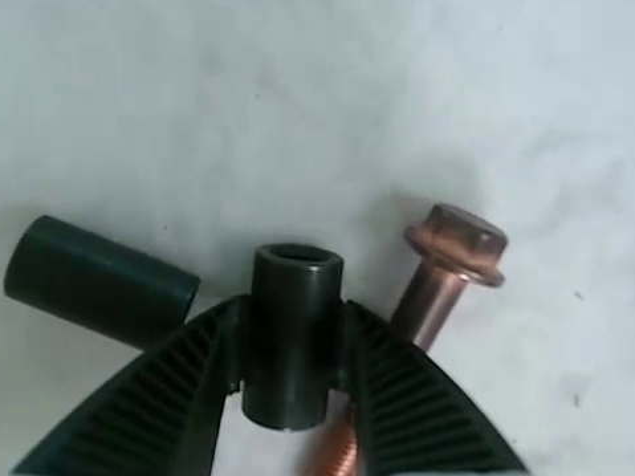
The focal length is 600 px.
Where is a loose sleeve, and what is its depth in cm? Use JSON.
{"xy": [100, 281], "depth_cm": 13.3}
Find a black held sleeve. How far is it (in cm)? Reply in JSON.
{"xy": [293, 348], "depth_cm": 12.7}
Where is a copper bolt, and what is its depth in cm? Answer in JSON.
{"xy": [442, 276], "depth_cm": 12.8}
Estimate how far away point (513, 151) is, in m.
0.132
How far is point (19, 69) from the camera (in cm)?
13.1
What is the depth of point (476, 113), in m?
0.130
